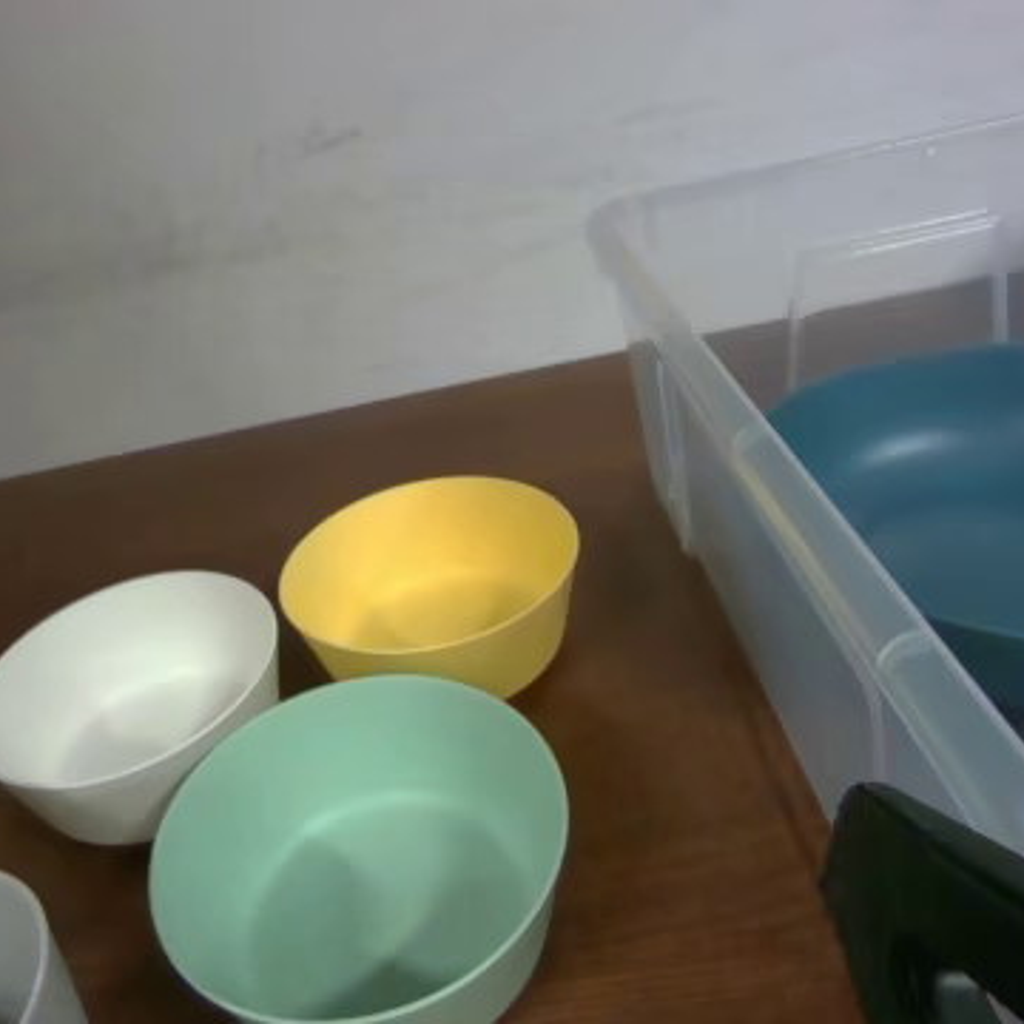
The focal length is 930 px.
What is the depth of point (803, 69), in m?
0.534
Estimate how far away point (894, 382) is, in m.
0.412
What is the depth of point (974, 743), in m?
0.145
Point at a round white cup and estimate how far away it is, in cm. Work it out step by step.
Location: (132, 681)
Endpoints: (26, 800), (230, 578)
Apparent span = √((230 − 26)² + (800 − 578)²) = 301 px
Physical span ≈ 11.6 cm
Distance from the camera = focal length × physical span / apparent span = 930 × 11.6 / 301 = 35.8 cm
